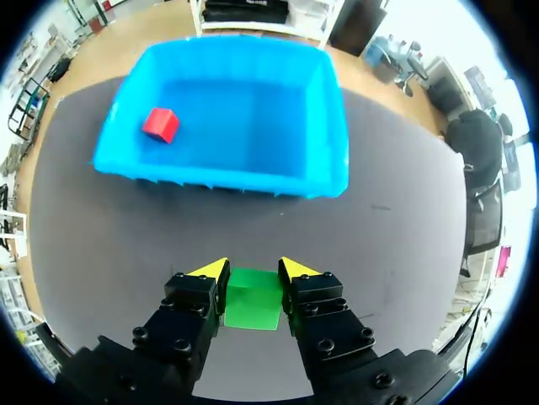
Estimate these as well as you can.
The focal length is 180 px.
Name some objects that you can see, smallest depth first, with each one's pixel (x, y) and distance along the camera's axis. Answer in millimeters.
1. red cube: [162, 124], 161 mm
2. blue plastic bin: [254, 114], 203 mm

